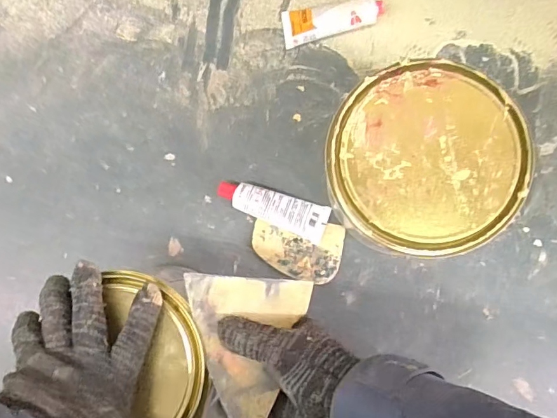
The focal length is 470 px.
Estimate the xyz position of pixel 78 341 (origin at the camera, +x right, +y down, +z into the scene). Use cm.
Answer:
(-15.6, 10.3, 36.4)

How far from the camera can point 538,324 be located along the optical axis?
19.13 inches

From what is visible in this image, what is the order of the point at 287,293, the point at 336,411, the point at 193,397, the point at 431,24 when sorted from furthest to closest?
the point at 431,24
the point at 287,293
the point at 193,397
the point at 336,411

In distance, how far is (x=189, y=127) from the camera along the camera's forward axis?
54.3cm

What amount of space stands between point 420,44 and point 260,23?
0.603ft

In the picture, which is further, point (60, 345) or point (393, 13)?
point (393, 13)

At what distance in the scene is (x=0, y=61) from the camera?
1.893ft

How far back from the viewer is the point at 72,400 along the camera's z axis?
32.6cm

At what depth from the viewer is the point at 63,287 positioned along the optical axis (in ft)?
1.304

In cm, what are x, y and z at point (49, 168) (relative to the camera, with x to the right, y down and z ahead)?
(-27.4, -4.8, 56.0)

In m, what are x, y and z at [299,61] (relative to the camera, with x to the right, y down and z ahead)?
(0.024, -0.169, 0.537)

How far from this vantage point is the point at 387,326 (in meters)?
0.501

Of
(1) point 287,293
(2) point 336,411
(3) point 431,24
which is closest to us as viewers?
(2) point 336,411

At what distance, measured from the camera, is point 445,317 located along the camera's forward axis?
49.6 cm

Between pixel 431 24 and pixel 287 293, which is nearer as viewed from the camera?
pixel 287 293

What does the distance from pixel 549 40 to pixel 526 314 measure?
29.7 centimetres

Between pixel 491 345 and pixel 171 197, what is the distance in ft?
1.253

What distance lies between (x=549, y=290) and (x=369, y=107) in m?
0.288

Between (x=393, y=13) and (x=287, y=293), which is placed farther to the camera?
(x=393, y=13)

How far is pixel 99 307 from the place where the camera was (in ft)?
1.243

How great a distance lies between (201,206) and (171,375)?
0.206 m

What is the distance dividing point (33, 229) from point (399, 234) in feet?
1.399

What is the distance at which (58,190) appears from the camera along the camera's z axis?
55.6 centimetres
